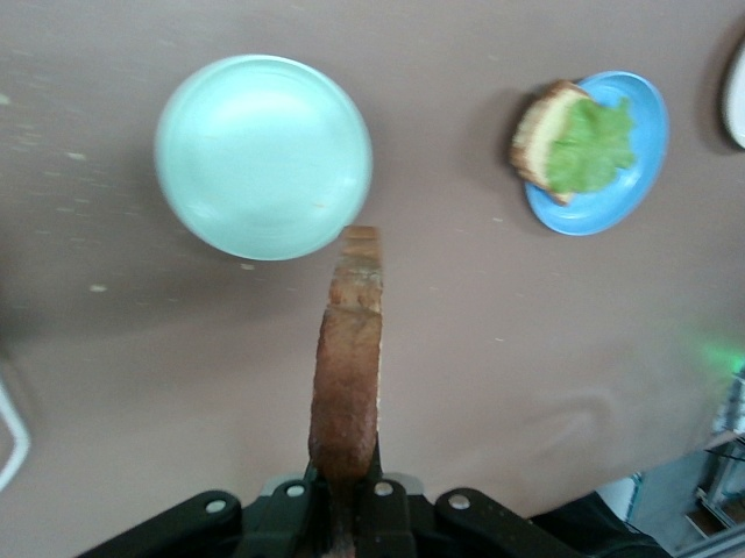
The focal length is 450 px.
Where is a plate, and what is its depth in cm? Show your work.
Location: (264, 151)
Endpoints: (263, 55), (263, 259)
Apparent size = 259 - 55 = 204 px
True size ≈ 19.8 cm
Depth = focal length × true size / apparent size = 450 × 19.8 / 204 = 43.7 cm
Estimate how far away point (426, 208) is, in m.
0.54
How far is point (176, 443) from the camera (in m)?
0.58
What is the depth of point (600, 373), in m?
0.78
